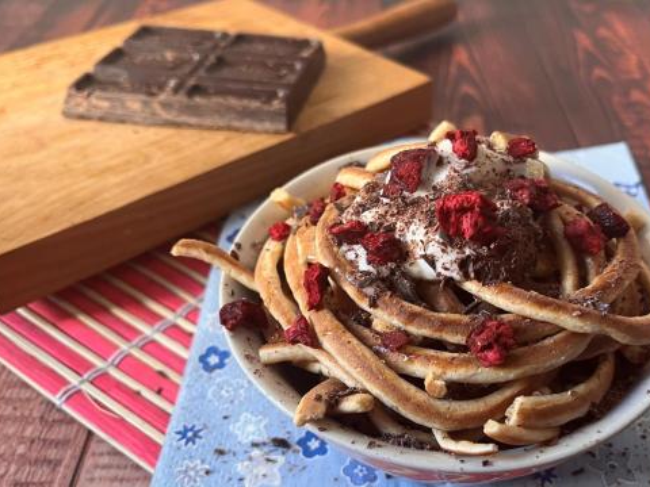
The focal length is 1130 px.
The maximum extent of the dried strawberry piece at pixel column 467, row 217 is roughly 0.7 inches.
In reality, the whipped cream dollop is 2.1 inches wide.
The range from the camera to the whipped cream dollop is 12.4 inches.
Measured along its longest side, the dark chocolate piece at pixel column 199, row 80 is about 4.2 inches.
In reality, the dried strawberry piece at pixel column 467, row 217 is 0.5 inches wide.
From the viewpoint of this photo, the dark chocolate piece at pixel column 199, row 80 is 19.2 inches away.
